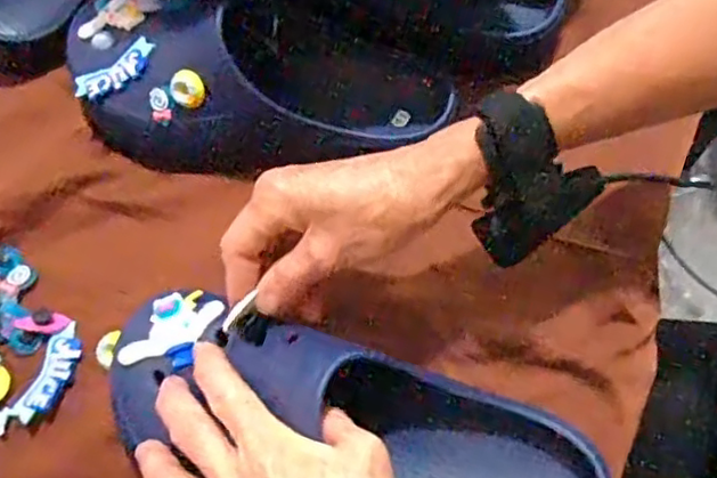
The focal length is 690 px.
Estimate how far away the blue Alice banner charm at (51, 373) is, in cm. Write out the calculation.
Edge pixels: (75, 323), (21, 424)
Actual size ~ 7.0 cm
Apparent size = sqrt((75 - 21)**2 + (424 - 323)**2) = 115 px
Depth = focal length * actual size / apparent size = 690 * 7.0 / 115 = 42.0 cm
